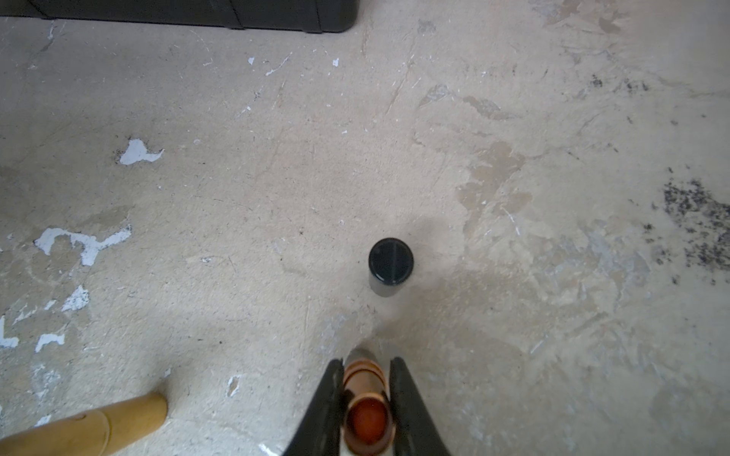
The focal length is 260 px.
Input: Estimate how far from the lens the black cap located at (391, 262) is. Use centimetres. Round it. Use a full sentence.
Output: The camera sees the black cap located at (391, 262) at a depth of 11 centimetres.
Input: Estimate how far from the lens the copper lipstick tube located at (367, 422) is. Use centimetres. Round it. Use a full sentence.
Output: The camera sees the copper lipstick tube located at (367, 422) at a depth of 7 centimetres.
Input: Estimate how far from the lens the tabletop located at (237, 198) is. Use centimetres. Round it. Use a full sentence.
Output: The camera sees the tabletop located at (237, 198) at a depth of 17 centimetres.
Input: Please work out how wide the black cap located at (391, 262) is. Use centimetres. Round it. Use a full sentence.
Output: To fit around the black cap located at (391, 262), the fingers should spread 2 centimetres.
